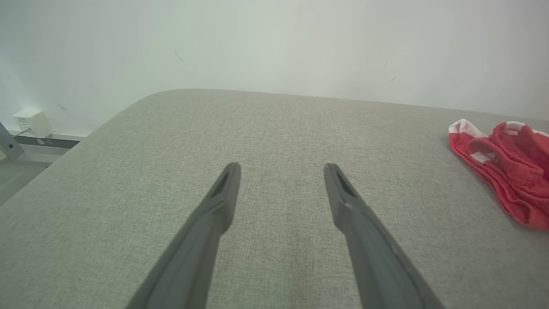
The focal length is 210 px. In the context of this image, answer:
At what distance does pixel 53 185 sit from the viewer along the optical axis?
0.217 metres

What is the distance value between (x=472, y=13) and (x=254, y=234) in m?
0.692

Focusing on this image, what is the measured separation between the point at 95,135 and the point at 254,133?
0.244 meters

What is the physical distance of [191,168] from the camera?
232 millimetres

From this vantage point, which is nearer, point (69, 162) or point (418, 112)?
point (69, 162)

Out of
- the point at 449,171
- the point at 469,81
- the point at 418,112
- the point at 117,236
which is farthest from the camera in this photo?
the point at 469,81

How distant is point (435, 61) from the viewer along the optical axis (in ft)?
1.716

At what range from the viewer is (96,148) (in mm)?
270

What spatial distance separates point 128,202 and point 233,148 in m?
0.124

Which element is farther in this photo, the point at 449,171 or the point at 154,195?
the point at 449,171

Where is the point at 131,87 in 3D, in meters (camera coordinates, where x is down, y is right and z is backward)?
(-0.232, -0.443, -0.626)

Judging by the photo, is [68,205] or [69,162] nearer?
[68,205]

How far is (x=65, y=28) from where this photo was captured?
0.533 meters

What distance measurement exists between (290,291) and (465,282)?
5.33 inches

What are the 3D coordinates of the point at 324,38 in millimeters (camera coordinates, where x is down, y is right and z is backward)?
(-312, 126, -515)

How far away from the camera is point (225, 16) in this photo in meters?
0.502

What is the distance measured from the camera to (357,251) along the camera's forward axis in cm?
7.3

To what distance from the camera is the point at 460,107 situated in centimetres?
58.7

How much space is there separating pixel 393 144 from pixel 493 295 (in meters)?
0.177

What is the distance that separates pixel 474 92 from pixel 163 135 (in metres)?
0.788

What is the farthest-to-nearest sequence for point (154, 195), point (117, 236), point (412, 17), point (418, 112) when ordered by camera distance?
1. point (412, 17)
2. point (418, 112)
3. point (154, 195)
4. point (117, 236)

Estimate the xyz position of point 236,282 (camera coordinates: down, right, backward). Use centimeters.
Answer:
(8.8, -2.8, -14.9)

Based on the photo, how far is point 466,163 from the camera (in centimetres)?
24.5
